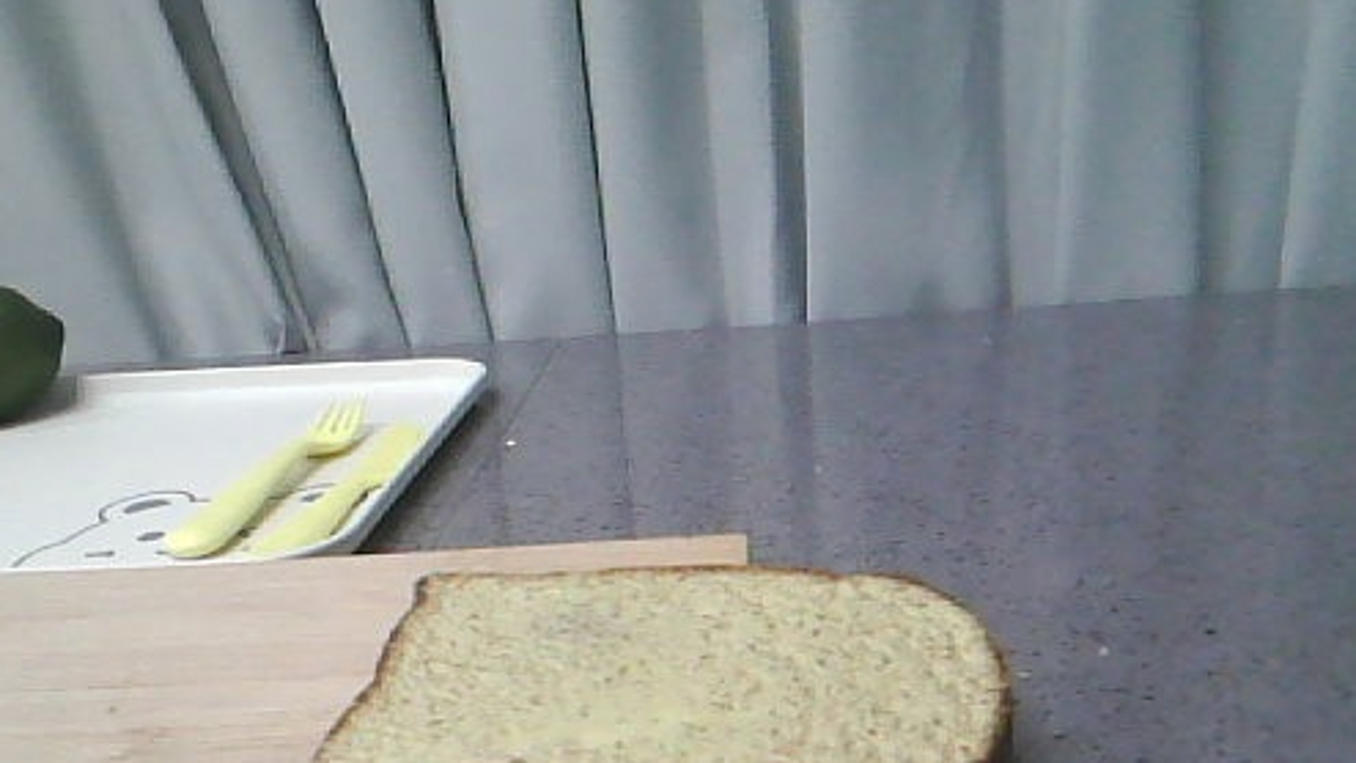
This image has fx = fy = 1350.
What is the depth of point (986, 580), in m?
0.410
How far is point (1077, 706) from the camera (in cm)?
33.5
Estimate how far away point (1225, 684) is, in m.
0.339
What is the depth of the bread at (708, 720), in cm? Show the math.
Real size ≈ 13.9 cm
Opposite edges: (329, 737), (1009, 708)
Size in the image = √((1009 − 329)² + (737 − 708)²) = 681 px
Distance from the camera = focal length × real size / size in the image = 1350 × 13.9 / 681 = 27.6 cm
